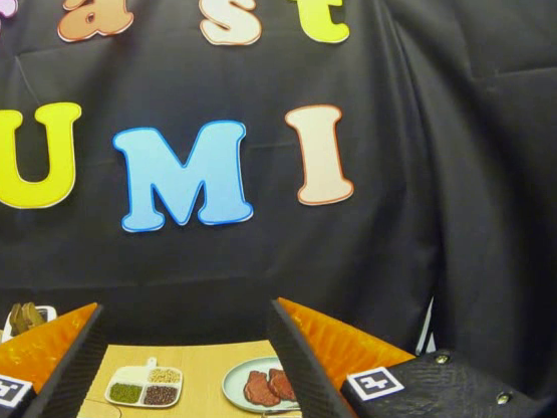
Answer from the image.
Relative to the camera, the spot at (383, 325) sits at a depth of 36.7 inches.
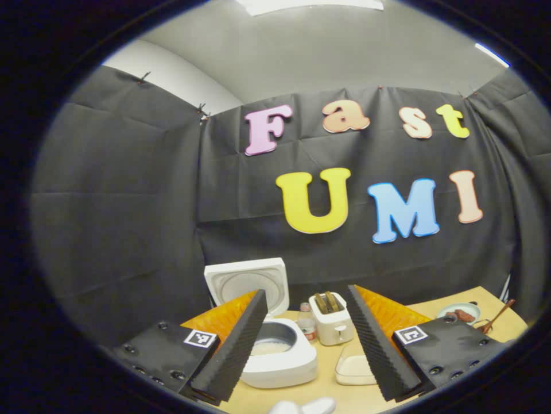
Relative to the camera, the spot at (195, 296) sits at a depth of 34.0 inches.
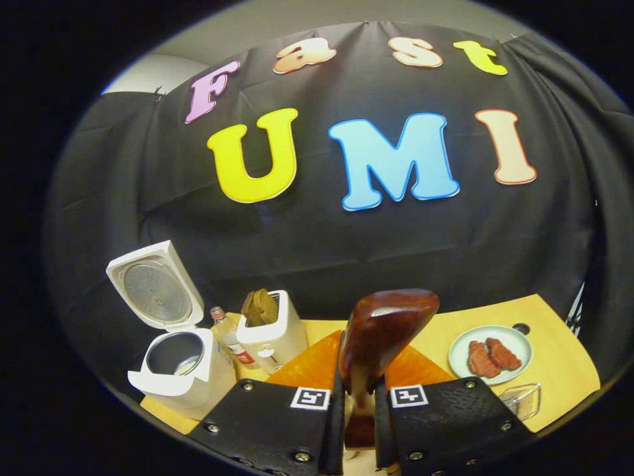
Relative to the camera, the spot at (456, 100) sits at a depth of 16.3 inches.
